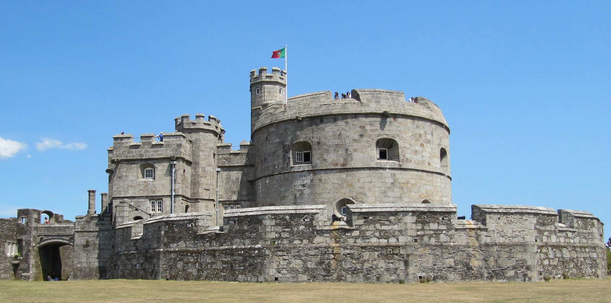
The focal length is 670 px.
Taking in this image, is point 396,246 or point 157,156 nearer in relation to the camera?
point 396,246

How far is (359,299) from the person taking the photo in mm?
16172

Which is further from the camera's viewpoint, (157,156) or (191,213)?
(157,156)

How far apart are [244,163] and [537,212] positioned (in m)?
18.3

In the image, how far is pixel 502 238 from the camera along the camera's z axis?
21984mm

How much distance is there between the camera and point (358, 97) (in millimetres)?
31156

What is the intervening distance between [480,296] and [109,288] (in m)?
10.5

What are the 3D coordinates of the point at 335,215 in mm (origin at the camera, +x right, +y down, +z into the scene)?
(1258, 2668, 28172)

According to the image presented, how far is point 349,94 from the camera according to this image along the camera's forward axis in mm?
31906

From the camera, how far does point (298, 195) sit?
3081 centimetres

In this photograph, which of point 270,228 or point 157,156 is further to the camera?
point 157,156

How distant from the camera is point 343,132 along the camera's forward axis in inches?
1202

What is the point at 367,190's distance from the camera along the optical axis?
3002 centimetres

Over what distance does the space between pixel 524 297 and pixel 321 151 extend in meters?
15.4

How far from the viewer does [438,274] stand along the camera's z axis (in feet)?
70.0

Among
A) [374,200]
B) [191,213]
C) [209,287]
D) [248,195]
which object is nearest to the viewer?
[209,287]

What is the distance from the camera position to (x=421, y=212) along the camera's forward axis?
2169 centimetres

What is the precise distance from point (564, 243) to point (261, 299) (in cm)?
1241

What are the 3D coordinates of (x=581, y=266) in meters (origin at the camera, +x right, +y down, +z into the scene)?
(9.78, 4.07, 23.83)

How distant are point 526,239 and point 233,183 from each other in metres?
18.7

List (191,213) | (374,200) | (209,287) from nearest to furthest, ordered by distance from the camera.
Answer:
(209,287)
(191,213)
(374,200)

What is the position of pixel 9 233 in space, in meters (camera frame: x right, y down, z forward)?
(-16.64, 4.61, 37.78)

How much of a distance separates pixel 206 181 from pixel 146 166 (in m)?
3.54
